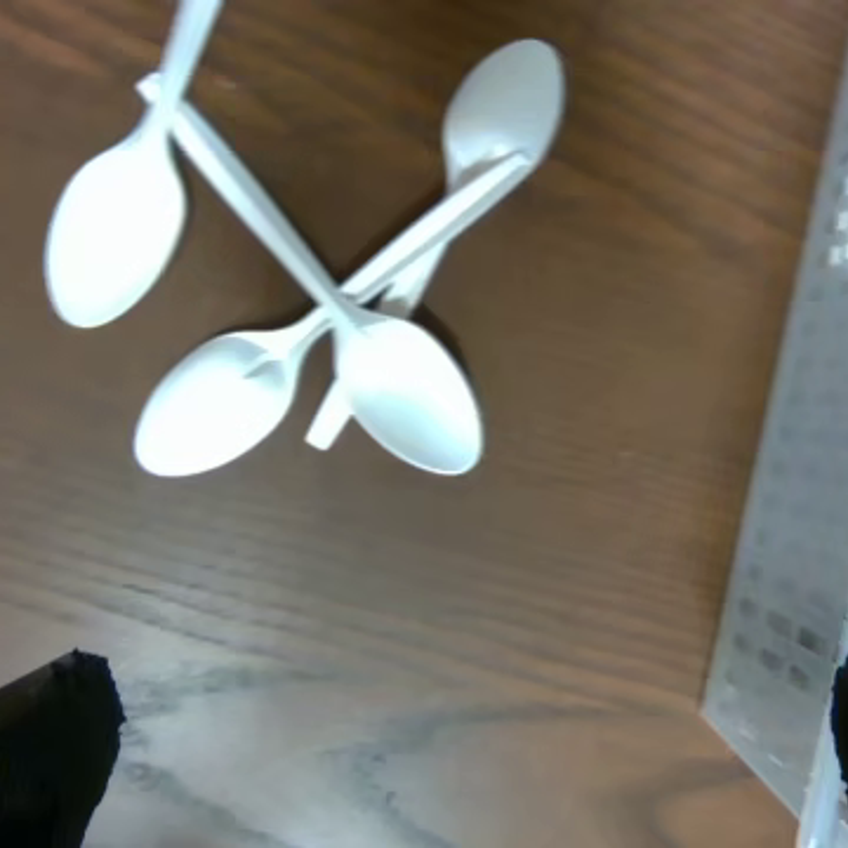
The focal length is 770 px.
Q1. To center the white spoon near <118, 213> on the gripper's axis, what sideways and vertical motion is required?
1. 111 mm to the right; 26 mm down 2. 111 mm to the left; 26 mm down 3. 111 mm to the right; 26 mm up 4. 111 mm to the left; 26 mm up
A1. 4

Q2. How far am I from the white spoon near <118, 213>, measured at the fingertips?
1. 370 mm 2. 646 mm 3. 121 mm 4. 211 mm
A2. 4

